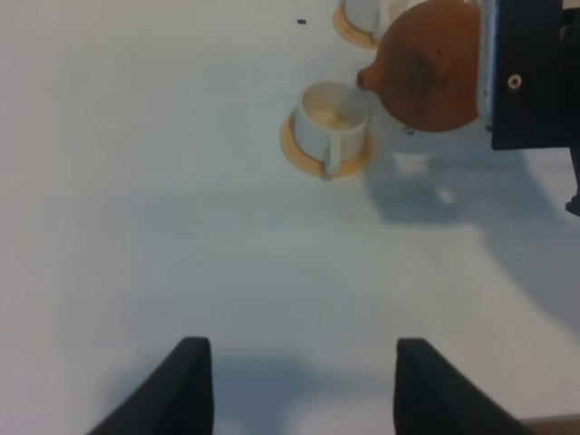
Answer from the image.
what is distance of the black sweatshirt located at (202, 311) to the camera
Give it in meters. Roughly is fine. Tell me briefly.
I don't see a black sweatshirt.
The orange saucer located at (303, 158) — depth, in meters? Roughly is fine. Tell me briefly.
That's 0.39 m.
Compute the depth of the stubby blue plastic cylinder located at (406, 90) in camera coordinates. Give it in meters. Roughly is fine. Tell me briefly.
I can't find the stubby blue plastic cylinder in this picture.
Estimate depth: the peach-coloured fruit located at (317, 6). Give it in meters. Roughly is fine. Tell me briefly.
I don't see the peach-coloured fruit anywhere in the frame.
